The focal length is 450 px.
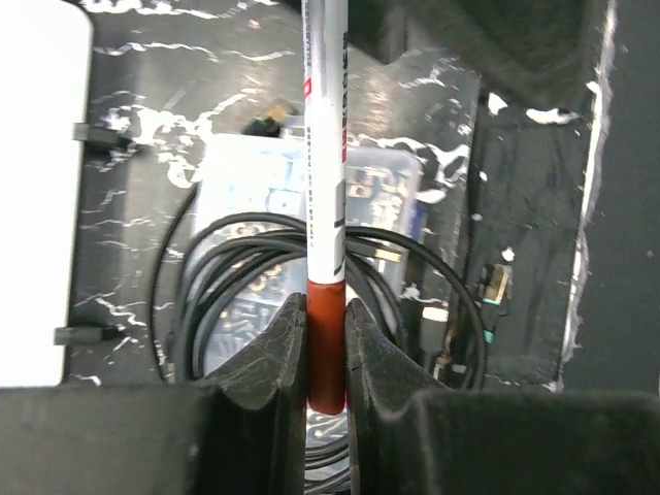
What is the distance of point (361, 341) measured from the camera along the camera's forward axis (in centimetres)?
10.0

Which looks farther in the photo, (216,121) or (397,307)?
(216,121)

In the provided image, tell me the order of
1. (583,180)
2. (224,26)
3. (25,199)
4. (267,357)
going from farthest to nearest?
1. (224,26)
2. (25,199)
3. (583,180)
4. (267,357)

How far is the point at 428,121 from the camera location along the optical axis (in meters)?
0.290

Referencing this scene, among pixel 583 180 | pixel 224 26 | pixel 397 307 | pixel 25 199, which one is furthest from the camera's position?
pixel 224 26

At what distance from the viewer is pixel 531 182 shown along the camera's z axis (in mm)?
273

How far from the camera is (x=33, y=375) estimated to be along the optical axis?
31.6cm

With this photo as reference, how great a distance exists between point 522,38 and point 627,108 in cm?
22.1

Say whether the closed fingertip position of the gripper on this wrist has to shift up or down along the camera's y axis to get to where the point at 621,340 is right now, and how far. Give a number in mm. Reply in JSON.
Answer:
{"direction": "down", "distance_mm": 35}

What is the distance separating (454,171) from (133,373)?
0.279 metres

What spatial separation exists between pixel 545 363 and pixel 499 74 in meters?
0.222

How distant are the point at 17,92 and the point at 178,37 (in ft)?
0.392

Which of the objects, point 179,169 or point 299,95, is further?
point 179,169

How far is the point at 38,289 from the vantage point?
1.043ft

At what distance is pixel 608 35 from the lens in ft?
0.861

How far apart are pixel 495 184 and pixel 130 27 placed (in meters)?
0.308

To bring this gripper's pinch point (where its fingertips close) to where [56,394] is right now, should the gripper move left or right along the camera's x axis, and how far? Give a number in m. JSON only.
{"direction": "left", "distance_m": 0.020}

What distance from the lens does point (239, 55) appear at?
329 millimetres

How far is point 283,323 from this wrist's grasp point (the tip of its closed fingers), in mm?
38

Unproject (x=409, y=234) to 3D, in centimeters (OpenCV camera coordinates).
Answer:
(4.5, -0.7, 24.8)

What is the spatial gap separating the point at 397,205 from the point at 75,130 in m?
0.247

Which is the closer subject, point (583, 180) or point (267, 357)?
point (267, 357)

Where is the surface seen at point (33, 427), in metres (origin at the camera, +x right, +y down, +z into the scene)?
(-0.021, 0.013, 0.032)

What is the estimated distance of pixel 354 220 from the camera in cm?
26.0

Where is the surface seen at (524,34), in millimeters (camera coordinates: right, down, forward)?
(39, -43, 89)

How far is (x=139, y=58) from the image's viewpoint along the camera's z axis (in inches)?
13.92

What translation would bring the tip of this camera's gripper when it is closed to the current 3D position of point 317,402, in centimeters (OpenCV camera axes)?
(-0.3, 2.4, -2.6)
